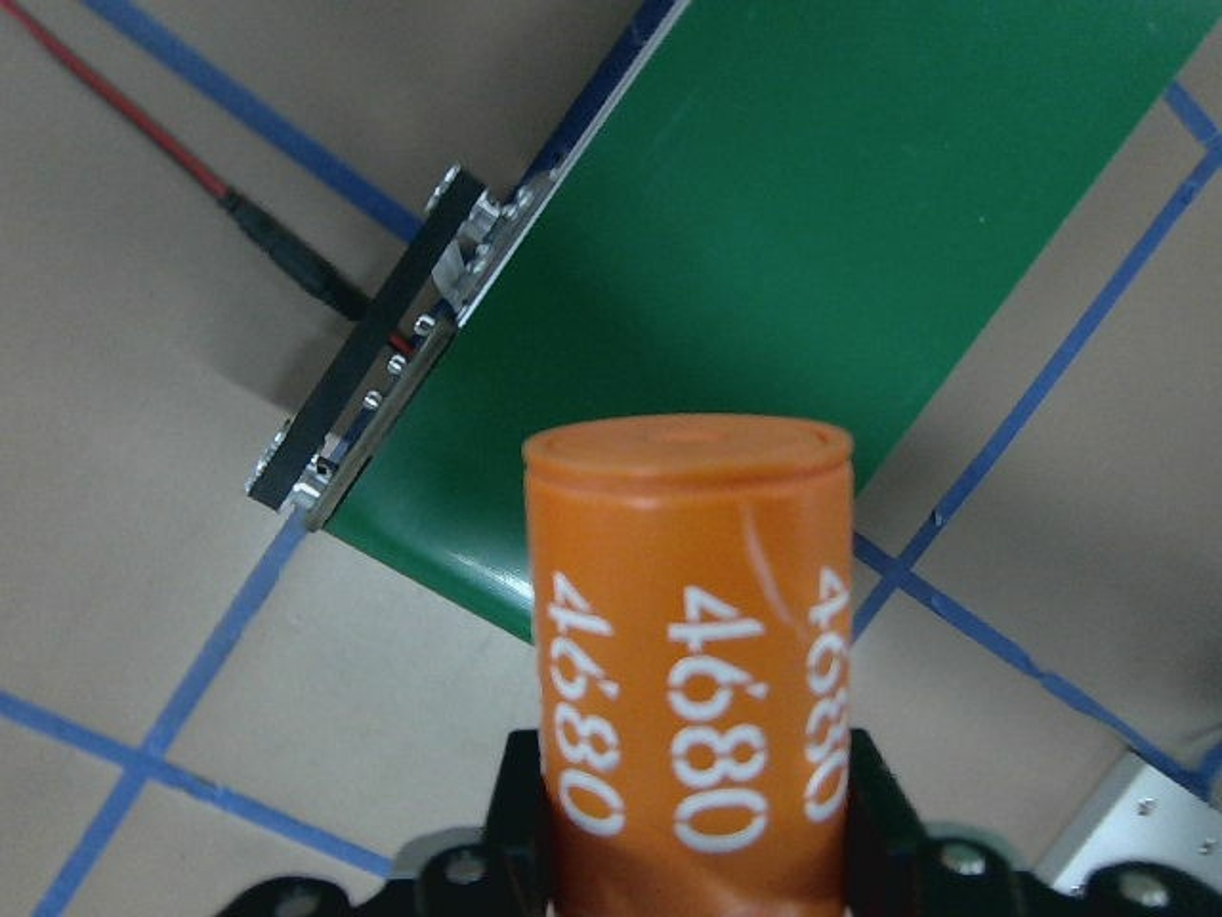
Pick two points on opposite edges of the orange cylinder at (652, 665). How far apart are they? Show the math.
Real span ≈ 4.4 cm
Endpoints: (537, 665), (848, 665)
Span in the image = 848 - 537 = 311 px
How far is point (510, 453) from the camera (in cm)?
27.5
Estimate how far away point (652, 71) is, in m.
0.26
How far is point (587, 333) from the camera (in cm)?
27.3
